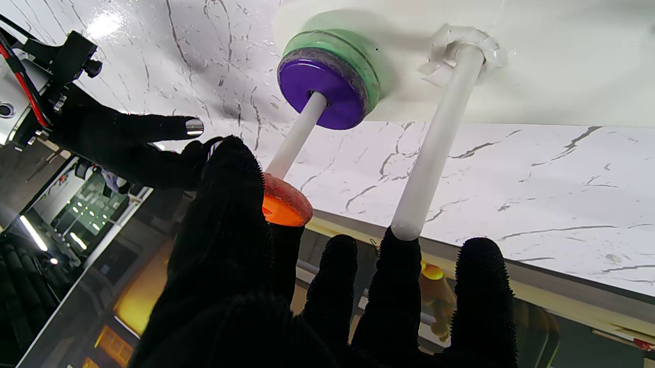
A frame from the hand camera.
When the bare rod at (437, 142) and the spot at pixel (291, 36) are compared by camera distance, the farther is the spot at pixel (291, 36).
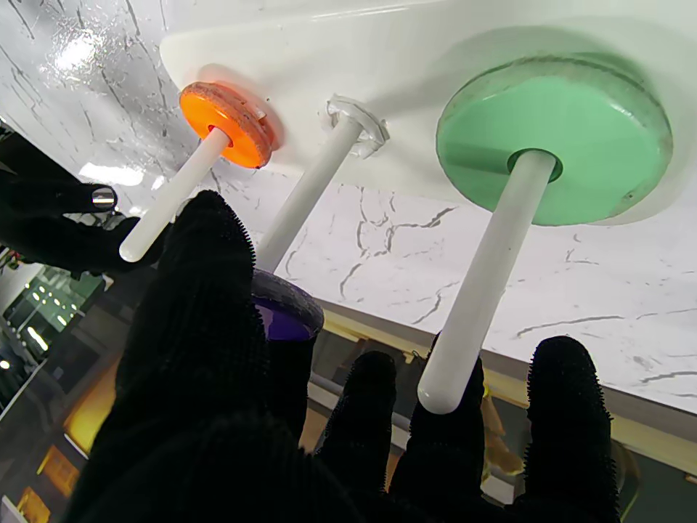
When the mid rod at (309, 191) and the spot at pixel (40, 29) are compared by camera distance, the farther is the spot at pixel (40, 29).
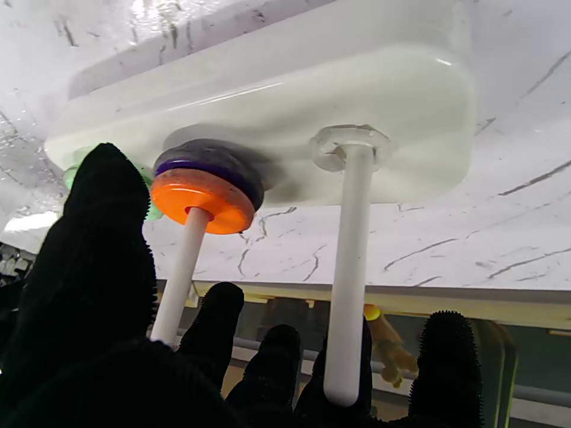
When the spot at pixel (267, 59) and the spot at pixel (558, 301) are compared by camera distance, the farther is the spot at pixel (558, 301).
